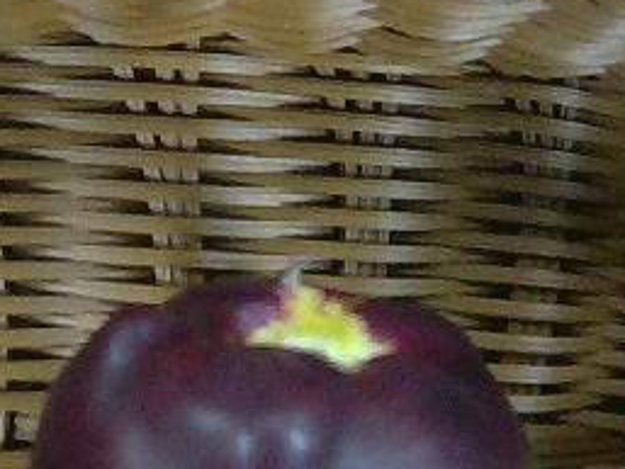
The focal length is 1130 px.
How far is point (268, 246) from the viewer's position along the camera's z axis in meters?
0.190

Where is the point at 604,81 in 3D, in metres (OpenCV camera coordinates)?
(0.049, -0.026, 0.197)

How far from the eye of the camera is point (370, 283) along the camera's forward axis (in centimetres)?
19.5

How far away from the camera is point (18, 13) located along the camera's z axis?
0.533 feet

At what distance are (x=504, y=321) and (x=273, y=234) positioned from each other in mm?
46

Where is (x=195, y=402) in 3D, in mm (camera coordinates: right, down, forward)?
(-13, 19, 128)

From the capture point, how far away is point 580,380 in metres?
0.210

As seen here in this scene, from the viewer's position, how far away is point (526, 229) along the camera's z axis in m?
0.200

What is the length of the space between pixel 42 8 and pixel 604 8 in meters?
0.081

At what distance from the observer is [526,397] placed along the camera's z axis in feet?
0.679

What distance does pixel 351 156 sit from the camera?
188 mm

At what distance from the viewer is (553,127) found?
0.641ft

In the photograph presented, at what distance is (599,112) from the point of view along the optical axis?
7.79 inches

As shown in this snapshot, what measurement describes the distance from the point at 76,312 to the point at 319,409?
6.9cm

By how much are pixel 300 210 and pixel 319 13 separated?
36 millimetres

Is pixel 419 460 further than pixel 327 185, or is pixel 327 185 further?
pixel 327 185

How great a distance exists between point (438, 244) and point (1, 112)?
0.077 meters

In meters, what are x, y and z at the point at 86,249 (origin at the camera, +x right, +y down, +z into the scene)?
(-0.037, 0.002, 0.183)
